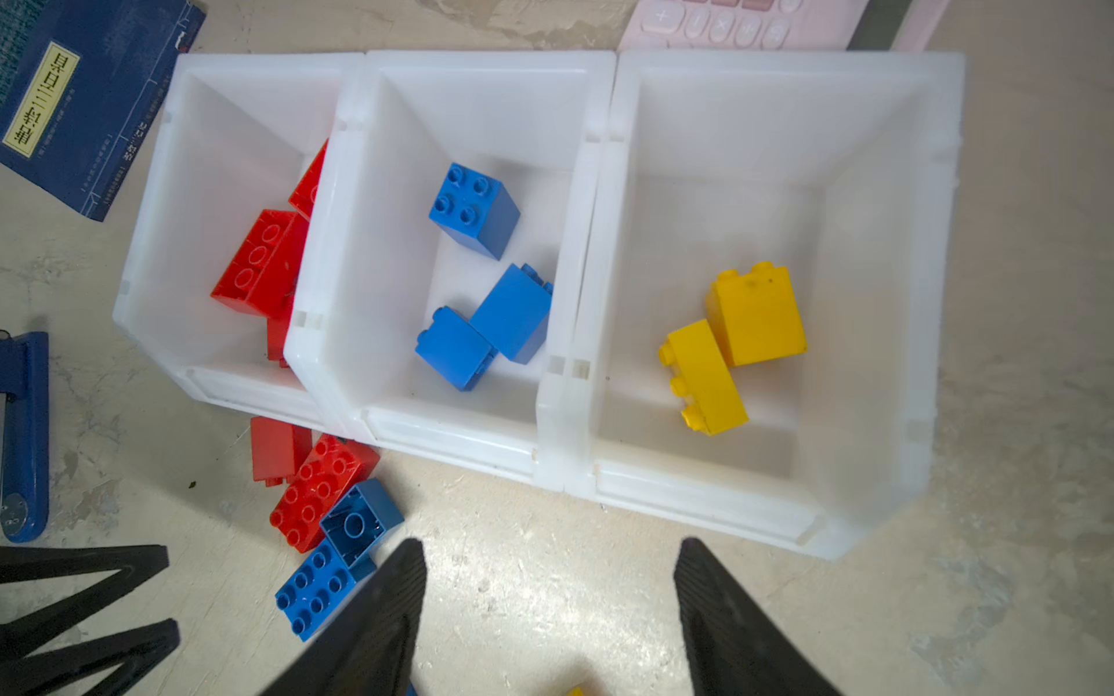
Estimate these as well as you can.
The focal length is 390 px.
**Question:** If every pixel's y is replaced by the image height minus y, which side of the blue lego located at column 512, row 315 does the oblong yellow plastic studded brick located at column 702, row 383 land on, right or left?
**Answer:** right

**Question:** Which side of the blue brick located at column 454, row 349, left or right, should a spoon go if it must sit between the blue brick located at column 454, row 349 and the oblong yellow plastic studded brick located at column 702, row 383 in the picture?
**Answer:** right

